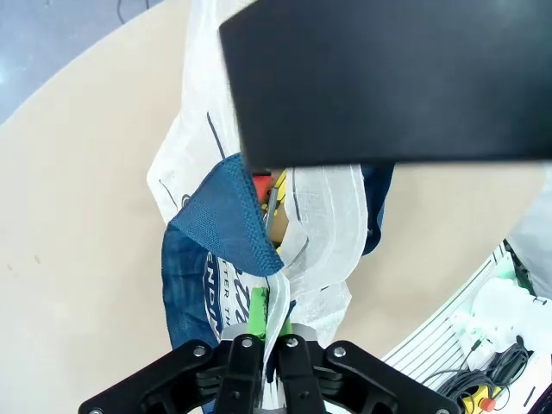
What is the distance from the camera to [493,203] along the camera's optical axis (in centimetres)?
46.8

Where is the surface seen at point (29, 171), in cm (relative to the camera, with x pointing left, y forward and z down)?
(33.0, 30.8, -6.9)

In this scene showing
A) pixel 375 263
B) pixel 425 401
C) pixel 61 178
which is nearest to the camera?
pixel 425 401

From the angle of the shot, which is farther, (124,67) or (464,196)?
(464,196)

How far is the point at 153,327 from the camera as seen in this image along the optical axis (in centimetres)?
36.3

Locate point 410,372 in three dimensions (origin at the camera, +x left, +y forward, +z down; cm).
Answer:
(-29.6, 61.8, 34.0)

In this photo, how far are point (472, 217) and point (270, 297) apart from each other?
0.467m

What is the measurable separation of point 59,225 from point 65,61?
121.8 centimetres

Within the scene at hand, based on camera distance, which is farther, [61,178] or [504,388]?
[504,388]

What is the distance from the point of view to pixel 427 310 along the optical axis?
0.453 meters

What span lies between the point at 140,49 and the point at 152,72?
4.0 cm

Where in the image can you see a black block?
(388,81)

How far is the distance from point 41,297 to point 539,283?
113.9cm

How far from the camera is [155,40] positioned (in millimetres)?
326

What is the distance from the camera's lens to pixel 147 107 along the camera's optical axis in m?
0.335

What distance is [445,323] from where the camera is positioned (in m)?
0.621

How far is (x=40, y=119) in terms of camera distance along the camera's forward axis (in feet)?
0.996

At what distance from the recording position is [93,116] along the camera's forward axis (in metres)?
0.321
